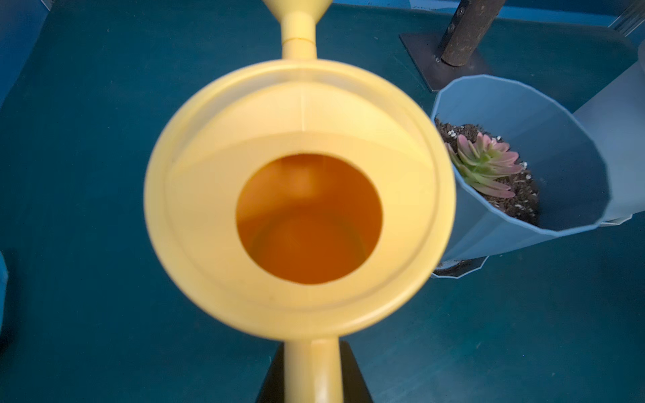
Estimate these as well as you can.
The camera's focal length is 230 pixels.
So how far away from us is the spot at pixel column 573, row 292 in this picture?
Around 264 mm.
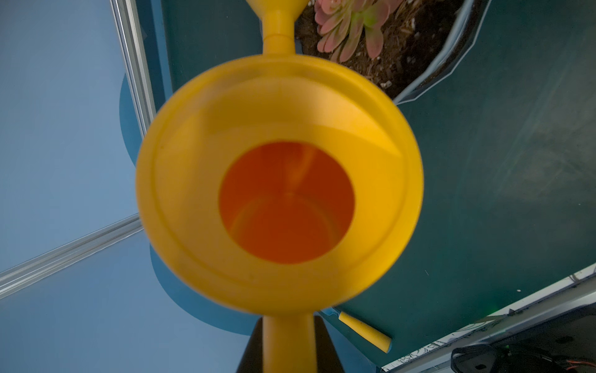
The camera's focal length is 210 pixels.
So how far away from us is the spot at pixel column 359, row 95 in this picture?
Around 69 mm.
